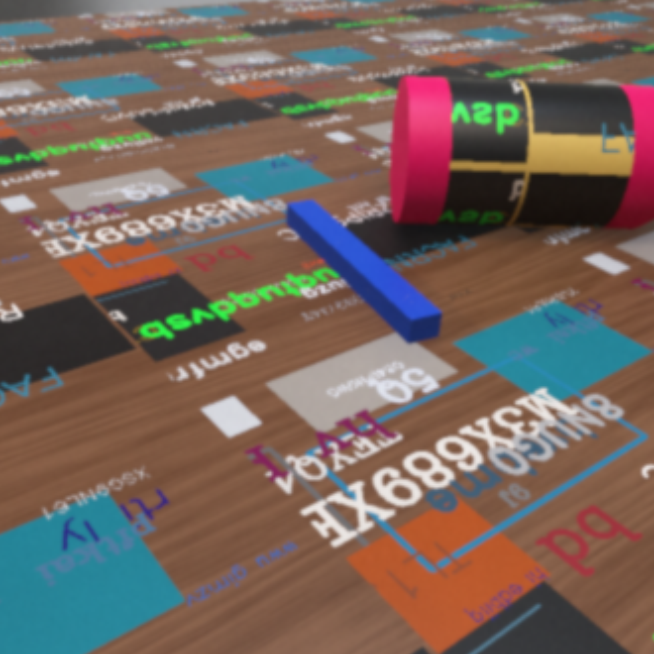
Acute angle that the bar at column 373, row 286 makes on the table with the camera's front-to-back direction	28 degrees
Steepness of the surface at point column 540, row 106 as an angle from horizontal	30 degrees
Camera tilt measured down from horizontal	32 degrees
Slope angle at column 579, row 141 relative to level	59 degrees
